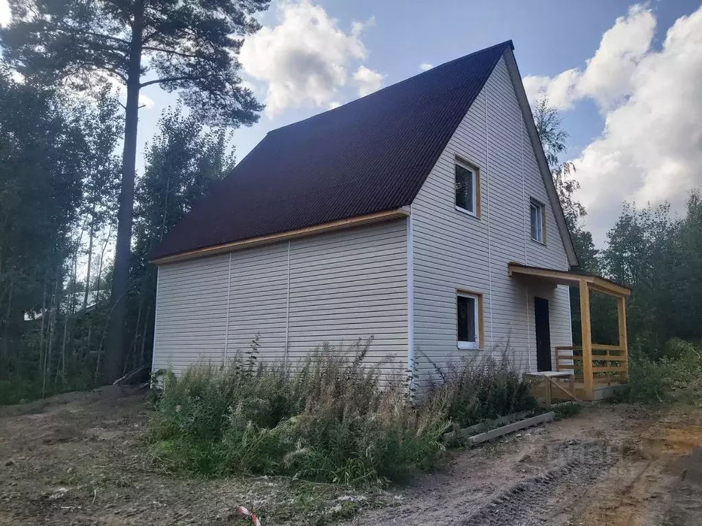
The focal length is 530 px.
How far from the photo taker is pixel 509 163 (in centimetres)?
1316

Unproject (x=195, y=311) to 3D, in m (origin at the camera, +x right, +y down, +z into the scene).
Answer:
(-3.94, 1.24, 13.28)

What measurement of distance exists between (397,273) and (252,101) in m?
11.6

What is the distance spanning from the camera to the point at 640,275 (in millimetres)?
28688

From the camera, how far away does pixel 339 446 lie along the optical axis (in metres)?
6.14

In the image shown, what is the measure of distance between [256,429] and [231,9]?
1473 centimetres

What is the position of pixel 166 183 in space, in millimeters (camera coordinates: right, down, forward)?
(-6554, -2844, 18703)

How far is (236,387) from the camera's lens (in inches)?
314

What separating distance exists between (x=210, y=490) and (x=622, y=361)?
1169 centimetres

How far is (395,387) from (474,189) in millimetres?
5151

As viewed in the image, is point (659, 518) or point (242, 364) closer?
point (659, 518)

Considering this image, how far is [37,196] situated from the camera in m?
15.0

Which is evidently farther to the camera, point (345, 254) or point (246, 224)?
point (246, 224)

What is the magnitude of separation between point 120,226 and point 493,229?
1095 cm

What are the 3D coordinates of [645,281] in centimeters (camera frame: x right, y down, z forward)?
(1559, 96, 2781)

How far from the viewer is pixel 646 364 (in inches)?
546

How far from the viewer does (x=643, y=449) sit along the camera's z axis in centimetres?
730

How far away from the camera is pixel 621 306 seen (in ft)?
45.1

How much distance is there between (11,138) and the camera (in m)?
14.8

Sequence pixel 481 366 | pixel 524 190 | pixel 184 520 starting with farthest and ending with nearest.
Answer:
pixel 524 190 > pixel 481 366 > pixel 184 520

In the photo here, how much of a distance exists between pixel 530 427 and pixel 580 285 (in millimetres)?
3709

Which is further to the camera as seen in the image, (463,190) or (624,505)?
(463,190)

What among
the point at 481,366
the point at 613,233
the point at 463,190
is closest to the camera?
the point at 481,366
